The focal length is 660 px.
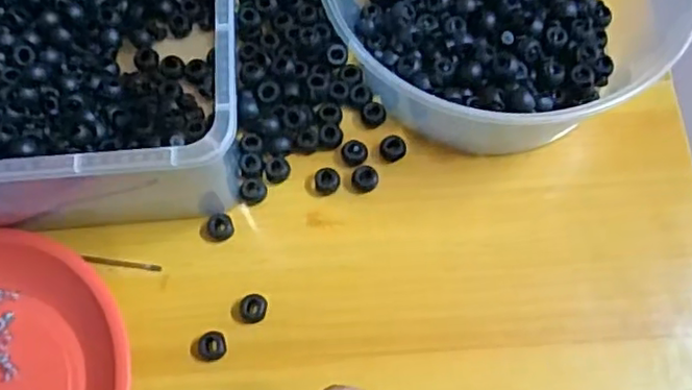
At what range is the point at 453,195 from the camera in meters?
0.444

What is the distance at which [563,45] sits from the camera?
17.71 inches

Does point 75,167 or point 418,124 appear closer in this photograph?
point 75,167

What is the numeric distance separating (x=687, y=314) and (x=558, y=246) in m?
0.087

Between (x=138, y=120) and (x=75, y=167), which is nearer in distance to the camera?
(x=75, y=167)

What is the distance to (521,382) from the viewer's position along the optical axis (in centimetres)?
41.3

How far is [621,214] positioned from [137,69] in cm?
35.2

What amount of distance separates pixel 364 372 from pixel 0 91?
1.003ft

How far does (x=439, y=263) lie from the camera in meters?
0.434

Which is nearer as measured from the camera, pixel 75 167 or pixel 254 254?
pixel 75 167

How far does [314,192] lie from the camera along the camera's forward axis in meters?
0.444

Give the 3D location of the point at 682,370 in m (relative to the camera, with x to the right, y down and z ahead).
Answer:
(0.205, 0.107, 0.403)

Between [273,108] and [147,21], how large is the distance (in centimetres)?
12.0

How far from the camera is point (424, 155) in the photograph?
1.482 feet

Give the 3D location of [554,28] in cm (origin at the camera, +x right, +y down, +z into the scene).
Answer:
(14.4, -11.5, 45.5)

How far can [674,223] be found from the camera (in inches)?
16.86

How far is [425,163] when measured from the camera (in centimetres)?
45.0

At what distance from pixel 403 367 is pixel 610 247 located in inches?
6.11

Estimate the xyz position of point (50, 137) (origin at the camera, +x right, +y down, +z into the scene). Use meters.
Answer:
(-0.195, -0.038, 0.435)

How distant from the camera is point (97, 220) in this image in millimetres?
444

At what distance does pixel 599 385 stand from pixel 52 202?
0.374m
